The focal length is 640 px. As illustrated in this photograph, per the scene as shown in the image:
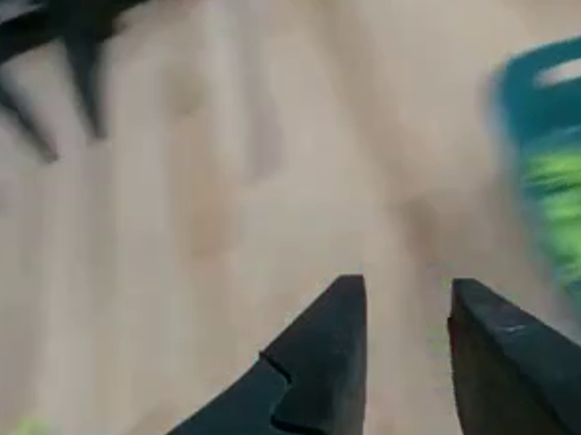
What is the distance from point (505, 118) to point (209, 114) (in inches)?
9.19

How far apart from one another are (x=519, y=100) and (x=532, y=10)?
131mm

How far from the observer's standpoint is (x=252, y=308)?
1.185 ft

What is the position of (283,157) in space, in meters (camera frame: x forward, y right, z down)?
(0.424, -0.003, -0.039)

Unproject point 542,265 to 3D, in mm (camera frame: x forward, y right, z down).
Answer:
(311, 127, 24)

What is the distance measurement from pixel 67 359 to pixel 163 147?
0.164 metres

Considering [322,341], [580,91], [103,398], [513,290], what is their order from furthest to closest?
1. [103,398]
2. [580,91]
3. [513,290]
4. [322,341]

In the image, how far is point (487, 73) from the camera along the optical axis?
40.5cm

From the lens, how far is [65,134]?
53.1 centimetres

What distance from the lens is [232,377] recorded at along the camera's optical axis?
1.116ft

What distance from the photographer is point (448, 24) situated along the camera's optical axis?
1.464 ft

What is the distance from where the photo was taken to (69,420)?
14.22 inches

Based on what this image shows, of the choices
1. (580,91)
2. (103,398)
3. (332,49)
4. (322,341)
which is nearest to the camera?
(322,341)

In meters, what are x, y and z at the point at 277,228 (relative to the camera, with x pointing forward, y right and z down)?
(0.390, -0.006, 0.006)

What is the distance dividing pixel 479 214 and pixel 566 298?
0.229 feet

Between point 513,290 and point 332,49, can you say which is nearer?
point 513,290

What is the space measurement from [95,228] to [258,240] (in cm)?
12.6

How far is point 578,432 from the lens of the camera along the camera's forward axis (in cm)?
5.8

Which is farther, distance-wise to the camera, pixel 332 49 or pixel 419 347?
pixel 332 49

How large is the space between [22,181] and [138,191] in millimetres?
114

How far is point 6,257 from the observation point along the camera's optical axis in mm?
462

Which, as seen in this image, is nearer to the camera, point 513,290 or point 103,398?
point 513,290

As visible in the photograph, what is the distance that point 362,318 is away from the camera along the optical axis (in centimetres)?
9.0
